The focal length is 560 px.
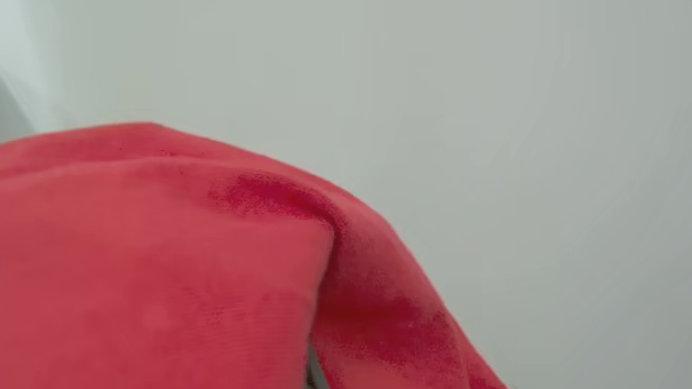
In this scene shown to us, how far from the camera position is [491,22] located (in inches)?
22.91

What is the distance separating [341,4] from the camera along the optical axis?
2.102ft

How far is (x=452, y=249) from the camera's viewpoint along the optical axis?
67.2 centimetres

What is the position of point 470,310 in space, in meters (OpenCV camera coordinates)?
(0.146, 0.139, 0.683)

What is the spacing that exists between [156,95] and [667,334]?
695 mm

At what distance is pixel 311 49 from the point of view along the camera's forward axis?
671mm

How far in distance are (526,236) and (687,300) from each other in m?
0.159

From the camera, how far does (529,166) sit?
60.6 centimetres

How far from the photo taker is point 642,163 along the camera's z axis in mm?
561

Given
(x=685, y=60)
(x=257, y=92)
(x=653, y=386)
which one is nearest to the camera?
(x=685, y=60)

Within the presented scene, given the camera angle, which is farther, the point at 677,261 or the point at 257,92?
the point at 257,92

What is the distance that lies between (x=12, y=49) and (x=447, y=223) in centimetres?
66.7

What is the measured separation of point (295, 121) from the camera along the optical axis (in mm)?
712

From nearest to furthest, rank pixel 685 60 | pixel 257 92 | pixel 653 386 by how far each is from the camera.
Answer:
1. pixel 685 60
2. pixel 653 386
3. pixel 257 92

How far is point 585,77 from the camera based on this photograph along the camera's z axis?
561mm

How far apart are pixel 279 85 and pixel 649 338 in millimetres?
494

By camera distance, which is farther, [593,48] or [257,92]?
[257,92]

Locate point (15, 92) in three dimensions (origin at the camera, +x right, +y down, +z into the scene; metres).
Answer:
(-0.498, -0.158, 0.800)

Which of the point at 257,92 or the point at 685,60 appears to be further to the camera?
the point at 257,92

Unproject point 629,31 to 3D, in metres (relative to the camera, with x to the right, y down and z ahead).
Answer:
(0.240, -0.138, 0.536)

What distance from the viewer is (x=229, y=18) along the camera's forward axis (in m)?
0.706

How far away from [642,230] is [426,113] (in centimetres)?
24.0

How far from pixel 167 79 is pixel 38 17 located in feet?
0.879
